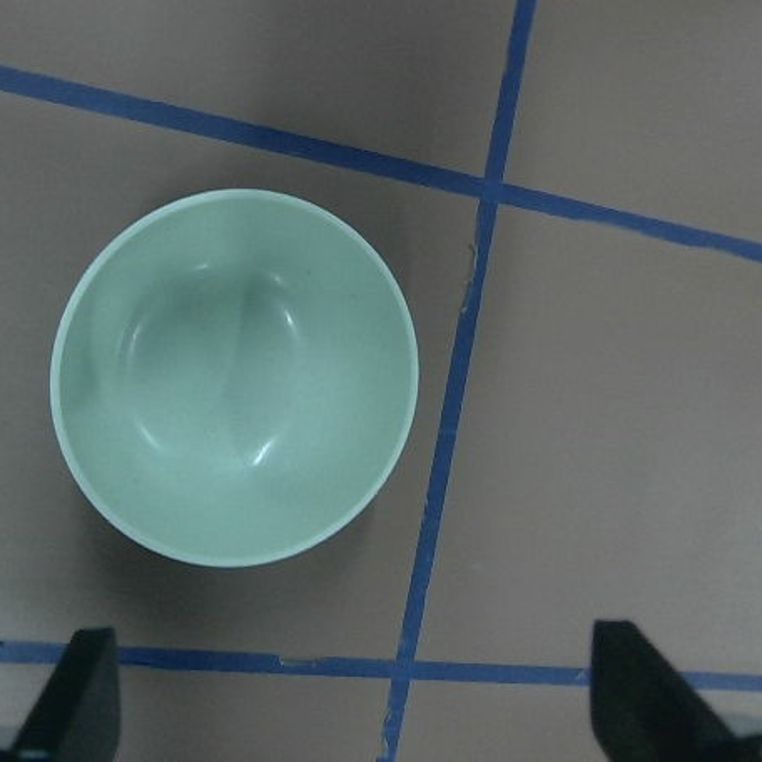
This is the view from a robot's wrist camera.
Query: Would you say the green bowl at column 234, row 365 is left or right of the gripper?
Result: left
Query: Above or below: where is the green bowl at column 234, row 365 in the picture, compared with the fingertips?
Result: above
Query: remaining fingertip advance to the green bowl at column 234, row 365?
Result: 7 inches
